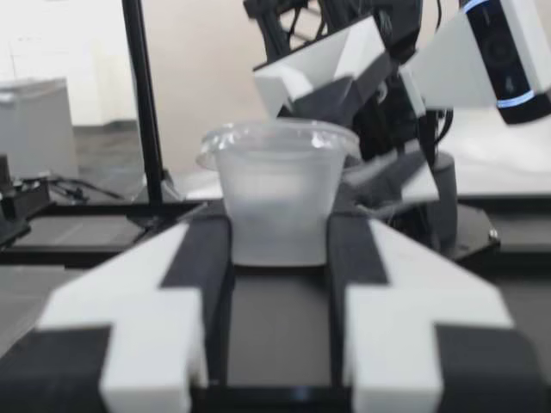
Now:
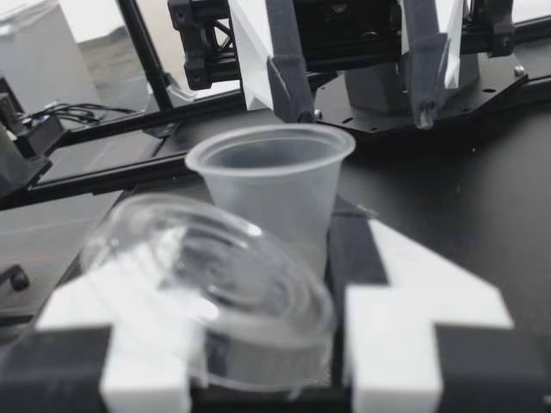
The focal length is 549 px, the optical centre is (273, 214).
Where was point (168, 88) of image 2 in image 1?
[162, 182]
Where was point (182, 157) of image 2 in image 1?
hidden
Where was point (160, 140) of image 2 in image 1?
[142, 230]
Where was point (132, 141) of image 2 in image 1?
[115, 226]
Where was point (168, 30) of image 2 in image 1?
[176, 132]
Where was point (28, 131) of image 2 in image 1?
[16, 194]
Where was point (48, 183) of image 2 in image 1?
[23, 248]
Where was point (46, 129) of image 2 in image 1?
[34, 196]
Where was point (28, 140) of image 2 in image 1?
[14, 202]
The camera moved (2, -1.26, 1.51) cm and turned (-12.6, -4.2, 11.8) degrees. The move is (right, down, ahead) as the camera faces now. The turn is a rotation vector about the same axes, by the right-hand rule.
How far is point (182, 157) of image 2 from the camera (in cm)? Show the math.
In image 1: hidden, so can't triangulate
Depth by eye ≈ 60.3 cm
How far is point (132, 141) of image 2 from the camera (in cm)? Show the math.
In image 1: (115, 226)
Lens distortion: small
Without the rotation = (115, 226) rotated by (12.6, 4.2, -11.8) degrees = (149, 134)
Shift in x = 149 - 132 = 17 px
Pixels from centre = 149 - 273 = -124 px
Depth = (focal length × move right - pixels from centre × move ahead) / shift = (549 × 2 - (-124) × 1.51) / 17 = (1098 - (-187.24)) / 17 = 1285.24 / 17 = 75.6 cm
